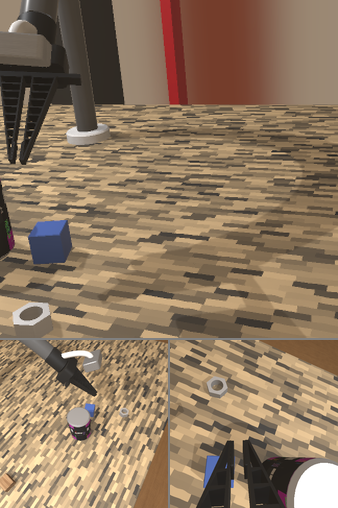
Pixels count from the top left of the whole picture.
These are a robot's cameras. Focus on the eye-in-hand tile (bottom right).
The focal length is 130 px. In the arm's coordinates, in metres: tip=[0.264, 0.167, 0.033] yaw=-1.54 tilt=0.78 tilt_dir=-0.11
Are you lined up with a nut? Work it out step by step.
Nut: pixel (217, 382)
Where the gripper would land, going straight down: (227, 451)
Error right in the picture ≈ -0.019 m
Error up in the picture ≈ 0.119 m
Picture right, in the arm's axes = (cos(yaw), sin(yaw)) = (cos(-1.54), sin(-1.54)) = (0.031, -1.000)
Picture up, in the arm's axes = (-sin(yaw), cos(yaw)) = (1.000, 0.031)
Move = error right * picture right + error up * picture up = -0.019 * (0.031, -1.000) + 0.119 * (1.000, 0.031) = (0.118, 0.023) m
New position = tip + move = (0.264, 0.167) + (0.118, 0.023) = (0.382, 0.190) m
Distance to move = sqrt(0.118^2 + 0.023^2) = 0.120 m
Lined up (within 0.02 m)? 0.120 >= 0.02, so no
